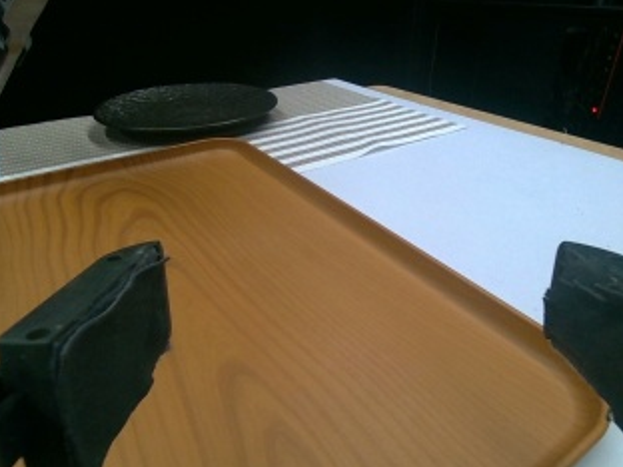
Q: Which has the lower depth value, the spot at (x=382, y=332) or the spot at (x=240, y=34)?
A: The nearer one is the spot at (x=382, y=332).
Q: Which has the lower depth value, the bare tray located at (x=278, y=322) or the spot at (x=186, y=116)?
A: The nearer one is the bare tray located at (x=278, y=322).
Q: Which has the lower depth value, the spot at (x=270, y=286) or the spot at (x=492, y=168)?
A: The nearer one is the spot at (x=270, y=286).
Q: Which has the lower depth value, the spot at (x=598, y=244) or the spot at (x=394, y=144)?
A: The nearer one is the spot at (x=598, y=244).
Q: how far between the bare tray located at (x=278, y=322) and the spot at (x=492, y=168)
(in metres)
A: approx 0.27m
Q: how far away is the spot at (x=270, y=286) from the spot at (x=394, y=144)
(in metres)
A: 0.26m
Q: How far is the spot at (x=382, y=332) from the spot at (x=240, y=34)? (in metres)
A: Looks like 0.78m.
